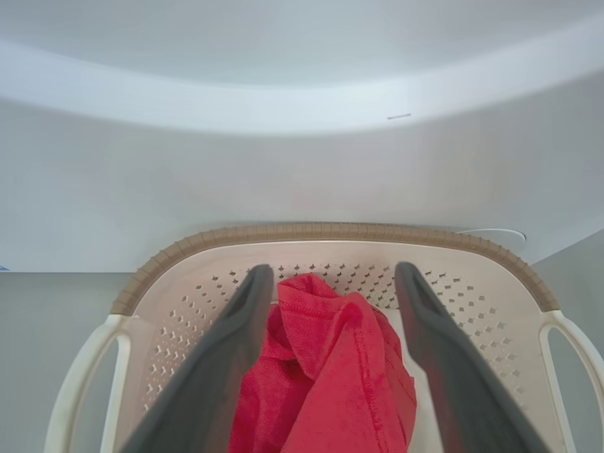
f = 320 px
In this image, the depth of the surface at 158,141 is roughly 0.169m.
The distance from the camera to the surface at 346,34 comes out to 0.136m.
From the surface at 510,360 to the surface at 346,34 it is 0.217m.
